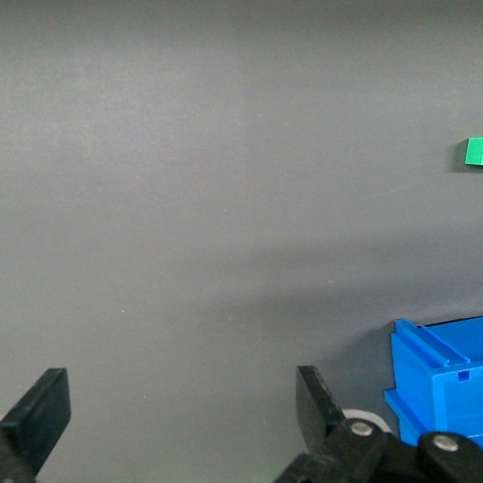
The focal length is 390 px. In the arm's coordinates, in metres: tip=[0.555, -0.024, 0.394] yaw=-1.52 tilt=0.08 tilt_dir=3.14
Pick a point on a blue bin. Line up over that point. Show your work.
Blue bin: at (461, 369)
Spot straight below the gripper: (202, 241)
Offset right in the picture ≈ 0.289 m
Offset up in the picture ≈ -0.128 m
Picture right, in the arm's axes = (cos(yaw), sin(yaw)) = (cos(-1.52), sin(-1.52)) = (0.051, -0.999)
Picture up, in the arm's axes = (-sin(yaw), cos(yaw)) = (0.999, 0.051)
Move = offset right · picture right + offset up · picture up = 0.289 · (0.051, -0.999) + (-0.128) · (0.999, 0.051) = (-0.113, -0.295) m
Goal = tip + move = (0.555, -0.024) + (-0.113, -0.295) = (0.442, -0.319) m
Distance to move = √((-0.113)² + (-0.295)²) = 0.316 m
Lined up to begin with (within 0.02 m)? 0.316 ≥ 0.02, so no
